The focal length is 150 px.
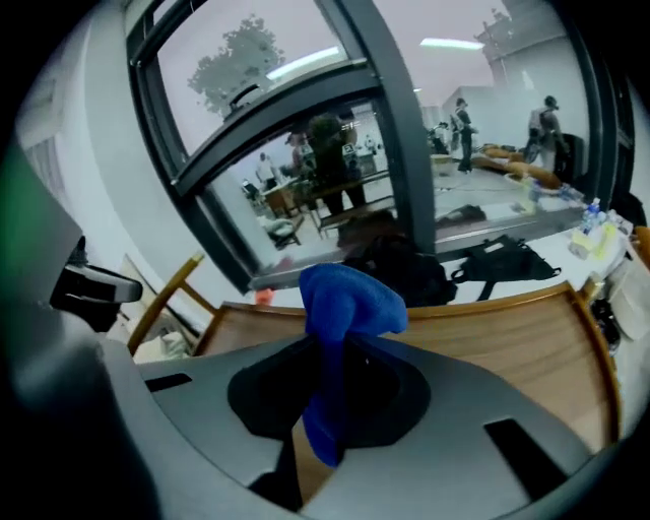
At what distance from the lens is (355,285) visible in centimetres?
10.2

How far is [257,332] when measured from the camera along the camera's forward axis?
239mm

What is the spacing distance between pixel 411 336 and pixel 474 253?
0.54 metres

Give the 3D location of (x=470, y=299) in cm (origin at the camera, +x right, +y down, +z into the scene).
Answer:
(44.8, 13.0, 38.7)

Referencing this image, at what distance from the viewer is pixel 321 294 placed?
0.10m

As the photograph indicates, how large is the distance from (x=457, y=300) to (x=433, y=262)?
0.15m

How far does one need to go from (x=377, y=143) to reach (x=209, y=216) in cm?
83.2

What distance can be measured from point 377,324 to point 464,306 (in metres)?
0.13

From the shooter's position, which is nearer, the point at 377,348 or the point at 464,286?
the point at 377,348

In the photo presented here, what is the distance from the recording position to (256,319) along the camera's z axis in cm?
26.2

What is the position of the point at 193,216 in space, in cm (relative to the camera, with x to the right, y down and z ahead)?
(-65.8, -20.0, 57.1)

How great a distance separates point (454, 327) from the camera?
13.8 cm

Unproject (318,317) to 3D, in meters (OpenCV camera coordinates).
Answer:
(-0.009, 0.039, 0.098)

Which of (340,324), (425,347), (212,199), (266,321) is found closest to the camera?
(340,324)

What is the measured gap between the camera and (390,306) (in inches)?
4.06

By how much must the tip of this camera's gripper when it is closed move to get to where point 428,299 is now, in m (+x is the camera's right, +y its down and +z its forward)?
(0.300, 0.070, 0.309)

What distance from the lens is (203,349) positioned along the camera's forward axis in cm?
24.4

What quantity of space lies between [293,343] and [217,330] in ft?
1.05

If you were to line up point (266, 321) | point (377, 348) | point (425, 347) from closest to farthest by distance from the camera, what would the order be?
point (377, 348)
point (425, 347)
point (266, 321)

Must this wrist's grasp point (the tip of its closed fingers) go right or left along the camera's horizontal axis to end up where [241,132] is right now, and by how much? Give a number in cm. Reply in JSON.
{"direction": "left", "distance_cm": 27.6}

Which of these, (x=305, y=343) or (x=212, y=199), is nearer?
(x=305, y=343)

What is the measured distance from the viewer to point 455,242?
1.760ft

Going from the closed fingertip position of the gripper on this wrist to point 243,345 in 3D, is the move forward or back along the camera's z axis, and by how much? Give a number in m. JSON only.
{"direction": "forward", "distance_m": 0.120}

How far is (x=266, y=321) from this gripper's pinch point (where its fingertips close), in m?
0.19

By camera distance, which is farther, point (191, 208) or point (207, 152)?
point (191, 208)

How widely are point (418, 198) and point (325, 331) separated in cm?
44.3

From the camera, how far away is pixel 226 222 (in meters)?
0.75
